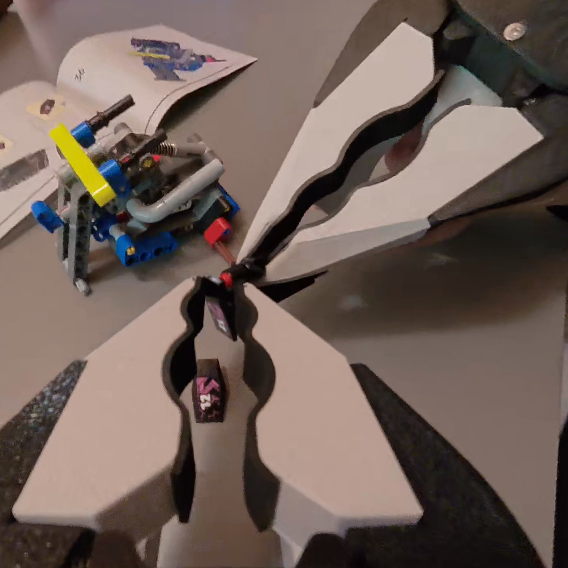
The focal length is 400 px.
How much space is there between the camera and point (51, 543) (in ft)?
0.169

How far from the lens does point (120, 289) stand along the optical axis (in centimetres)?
20.1

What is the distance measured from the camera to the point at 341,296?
0.699 ft

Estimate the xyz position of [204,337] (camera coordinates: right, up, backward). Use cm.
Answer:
(-4.0, -2.7, -18.9)

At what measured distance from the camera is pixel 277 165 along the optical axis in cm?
27.3

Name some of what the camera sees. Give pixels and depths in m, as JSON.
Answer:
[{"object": "partly built toy vehicle", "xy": [126, 185], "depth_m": 0.171}, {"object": "open booklet", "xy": [33, 138], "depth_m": 0.247}]

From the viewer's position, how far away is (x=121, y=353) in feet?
0.304

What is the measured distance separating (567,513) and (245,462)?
160 mm

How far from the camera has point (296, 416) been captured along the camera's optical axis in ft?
0.266

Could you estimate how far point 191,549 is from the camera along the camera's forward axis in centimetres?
13.4

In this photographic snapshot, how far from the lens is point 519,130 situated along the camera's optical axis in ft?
0.479

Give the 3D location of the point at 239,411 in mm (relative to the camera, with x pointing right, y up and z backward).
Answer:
(-20, -56, -169)

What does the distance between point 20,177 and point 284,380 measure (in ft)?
0.750

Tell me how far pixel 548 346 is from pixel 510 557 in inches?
6.73
